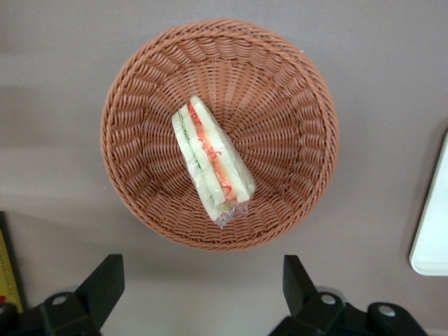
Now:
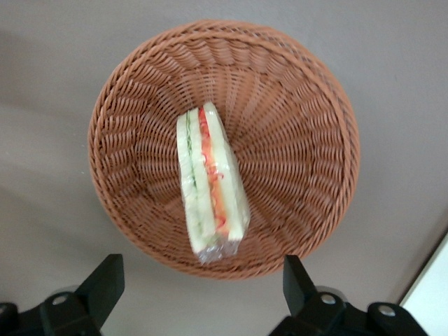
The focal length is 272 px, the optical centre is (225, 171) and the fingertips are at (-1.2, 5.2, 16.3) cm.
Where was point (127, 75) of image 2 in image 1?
[120, 92]
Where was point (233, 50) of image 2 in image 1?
[201, 46]
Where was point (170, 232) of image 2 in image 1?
[192, 219]
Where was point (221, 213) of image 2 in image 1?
[226, 182]
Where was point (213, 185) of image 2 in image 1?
[214, 162]
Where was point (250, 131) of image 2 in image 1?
[236, 112]
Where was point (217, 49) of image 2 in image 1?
[188, 49]
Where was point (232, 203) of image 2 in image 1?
[233, 172]
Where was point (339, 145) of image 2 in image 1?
[315, 102]
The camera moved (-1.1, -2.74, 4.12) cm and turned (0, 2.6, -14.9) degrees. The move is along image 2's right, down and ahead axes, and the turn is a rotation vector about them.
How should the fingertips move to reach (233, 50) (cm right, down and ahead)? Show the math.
Match in image 1: (201, 46)
Lens distortion: small
Without the rotation = (201, 46) rotated by (0, -2.6, 14.9) degrees = (222, 42)
Parallax in x = 222 − 233 = -11 px
Pixels from centre = 222 − 225 = -3 px
Depth = (focal length × move right − pixels from centre × move ahead) ÷ parallax = (272 × (-1.1) − (-3) × 4.12) ÷ (-11) = (-299.2 − (-12.36)) ÷ (-11) = -286.84 ÷ (-11) = 26.1 cm
Right of the camera = (x − centre x) × depth ÷ focal length = (233 − 225) × 26.1 ÷ 272 = 0.8 cm
Down from the camera = (y − centre y) × depth ÷ focal length = (50 − 171) × 26.1 ÷ 272 = -11.6 cm
From the fingertips = (right, down, depth) − fingertips = (0.8, -11.6, 26.1) − (-1.2, 5.2, 16.3) = (2.0, -16.8, 9.8) cm
Between the fingers? no
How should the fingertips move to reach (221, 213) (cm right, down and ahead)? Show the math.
Match in image 1: (226, 182)
Lens distortion: small
Without the rotation = (226, 182) rotated by (0, -2.6, 14.9) degrees = (211, 180)
Parallax in y = 180 − 213 = -33 px
Pixels from centre = 180 − 171 = 9 px
Depth = (focal length × move down − pixels from centre × move ahead) ÷ parallax = (272 × (-2.74) − 9 × 4.12) ÷ (-33) = (-745.28 − 37.08) ÷ (-33) = -782.36 ÷ (-33) = 23.7 cm
Right of the camera = (x − centre x) × depth ÷ focal length = (221 − 225) × 23.7 ÷ 272 = -0.3 cm
Down from the camera = (y − centre y) × depth ÷ focal length = (213 − 171) × 23.7 ÷ 272 = 3.7 cm
From the fingertips = (right, down, depth) − fingertips = (-0.3, 3.7, 23.7) − (-1.2, 5.2, 16.3) = (0.9, -1.5, 7.4) cm
Between the fingers? no
